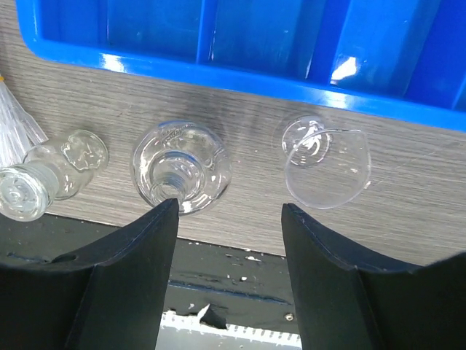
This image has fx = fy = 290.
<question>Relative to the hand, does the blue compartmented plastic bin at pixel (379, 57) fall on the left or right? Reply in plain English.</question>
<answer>Aligning the TCP with the blue compartmented plastic bin at pixel (379, 57) requires a shift to the right.</answer>
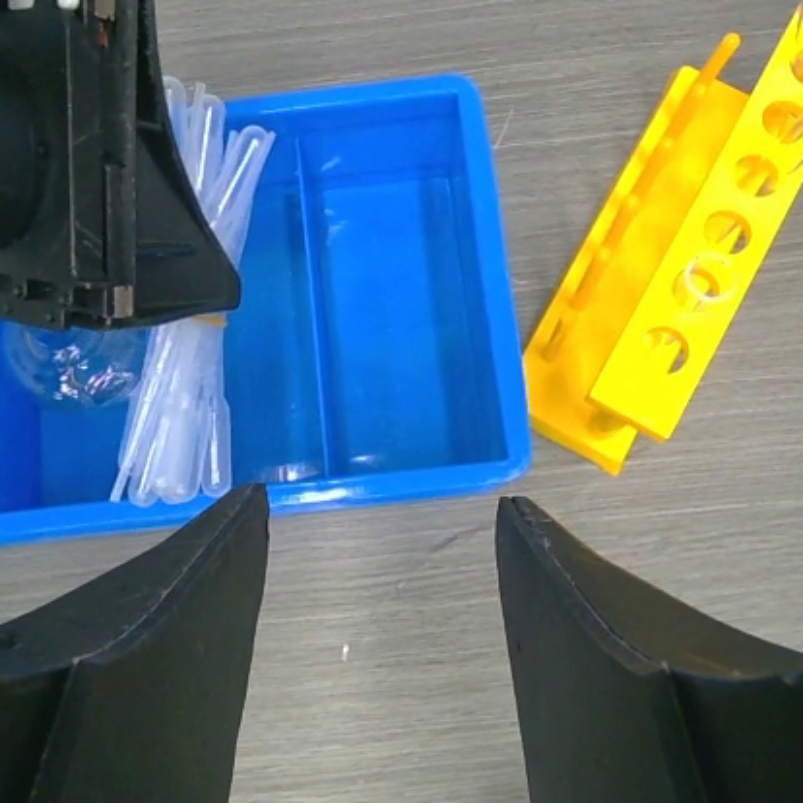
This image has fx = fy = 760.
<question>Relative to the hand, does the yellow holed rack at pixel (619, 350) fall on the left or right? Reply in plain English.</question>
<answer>Aligning the TCP with the yellow holed rack at pixel (619, 350) requires a shift to the right.</answer>
